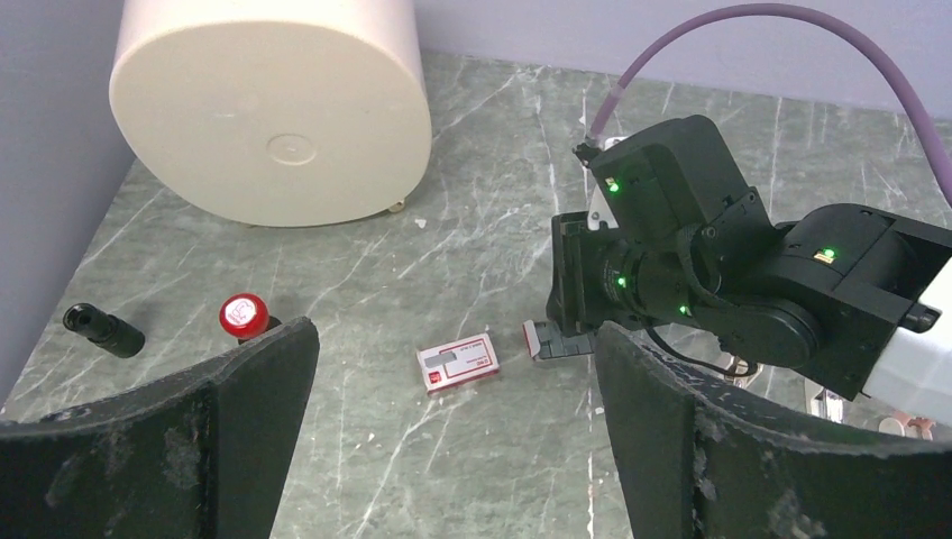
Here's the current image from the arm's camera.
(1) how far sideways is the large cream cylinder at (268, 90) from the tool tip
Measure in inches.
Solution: left: 5.5
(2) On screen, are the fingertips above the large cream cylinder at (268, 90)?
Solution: no
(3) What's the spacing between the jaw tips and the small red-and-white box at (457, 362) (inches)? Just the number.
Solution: 11.7
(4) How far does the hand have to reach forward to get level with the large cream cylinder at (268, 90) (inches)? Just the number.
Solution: 8.9
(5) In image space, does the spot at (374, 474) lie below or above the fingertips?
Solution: below
